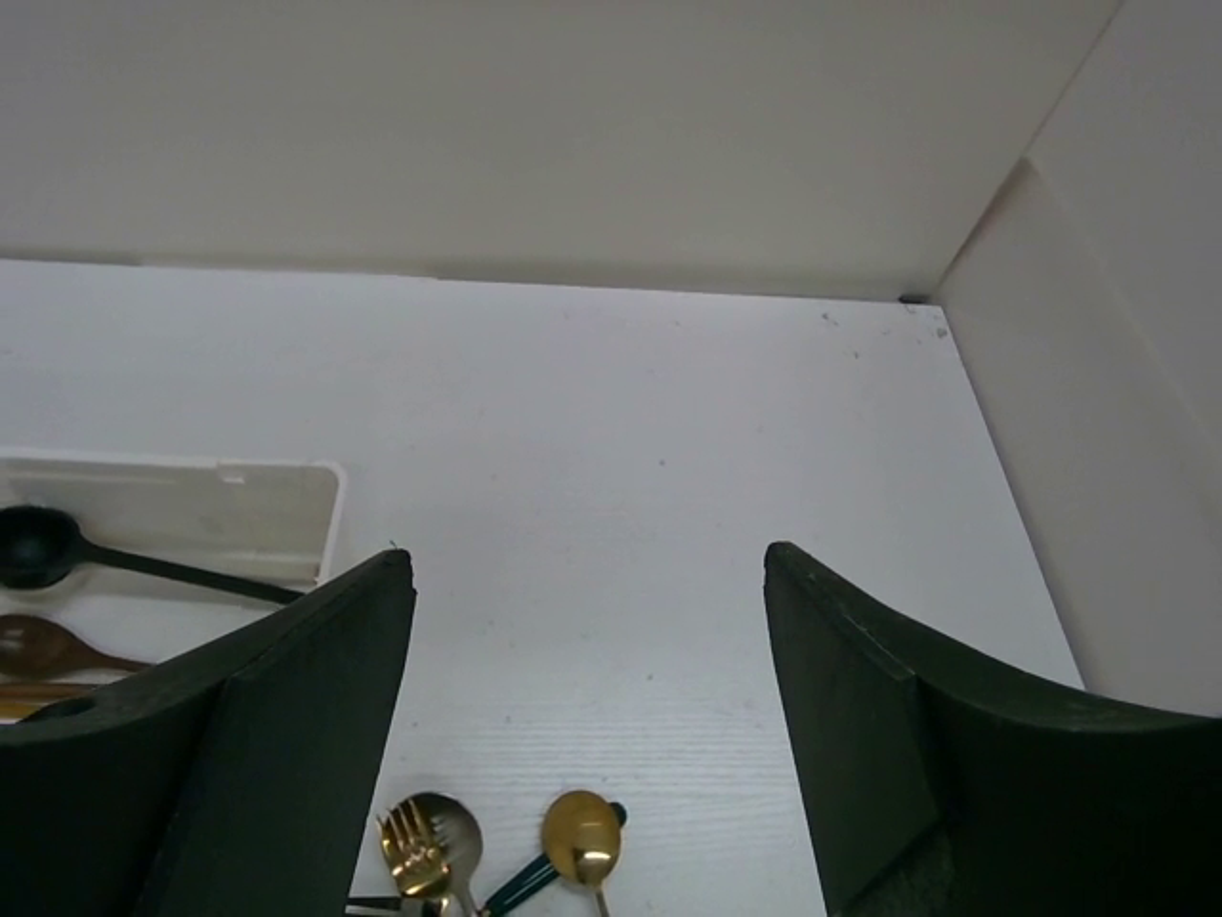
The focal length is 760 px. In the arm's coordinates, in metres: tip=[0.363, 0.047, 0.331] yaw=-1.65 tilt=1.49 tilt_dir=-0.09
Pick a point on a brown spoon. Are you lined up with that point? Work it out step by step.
Brown spoon: at (41, 648)
Where the gripper would land if lowered straight down: (547, 832)
Error right in the image ≈ -0.274 m
Error up in the image ≈ 0.084 m
Image right, in the arm's axes = (cos(yaw), sin(yaw)) = (cos(-1.65), sin(-1.65)) = (-0.079, -0.997)
Image up, in the arm's axes = (-sin(yaw), cos(yaw)) = (0.997, -0.079)
Move = error right × image right + error up × image up = -0.274 × (-0.079, -0.997) + 0.084 × (0.997, -0.079) = (0.105, 0.267) m
Target = tip + move = (0.363, 0.047) + (0.105, 0.267) = (0.468, 0.314) m
Distance to move = √(0.105² + 0.267²) = 0.287 m
Lined up (within 0.02 m)? 0.287 ≥ 0.02, so no
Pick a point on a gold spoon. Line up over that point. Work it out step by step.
Gold spoon: at (583, 839)
Where the gripper would land if lowered straight down: (547, 832)
Error right in the image ≈ 0.017 m
Error up in the image ≈ -0.005 m
Image right, in the arm's axes = (cos(yaw), sin(yaw)) = (cos(-1.65), sin(-1.65)) = (-0.079, -0.997)
Image up, in the arm's axes = (-sin(yaw), cos(yaw)) = (0.997, -0.079)
Move = error right × image right + error up × image up = 0.017 × (-0.079, -0.997) + (-0.005) × (0.997, -0.079) = (-0.006, -0.017) m
Target = tip + move = (0.363, 0.047) + (-0.006, -0.017) = (0.357, 0.030) m
Distance to move = √((-0.006)² + (-0.017)²) = 0.018 m
Lined up before the move (within 0.02 m)? 0.018 < 0.02, so yes
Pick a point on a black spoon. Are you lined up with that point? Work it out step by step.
Black spoon: at (44, 543)
Where the gripper would land if lowered straight down: (547, 832)
Error right in the image ≈ -0.278 m
Error up in the image ≈ 0.130 m
Image right, in the arm's axes = (cos(yaw), sin(yaw)) = (cos(-1.65), sin(-1.65)) = (-0.079, -0.997)
Image up, in the arm's axes = (-sin(yaw), cos(yaw)) = (0.997, -0.079)
Move = error right × image right + error up × image up = -0.278 × (-0.079, -0.997) + 0.130 × (0.997, -0.079) = (0.152, 0.267) m
Target = tip + move = (0.363, 0.047) + (0.152, 0.267) = (0.515, 0.314) m
Distance to move = √(0.152² + 0.267²) = 0.307 m
Lined up (within 0.02 m)? 0.307 ≥ 0.02, so no
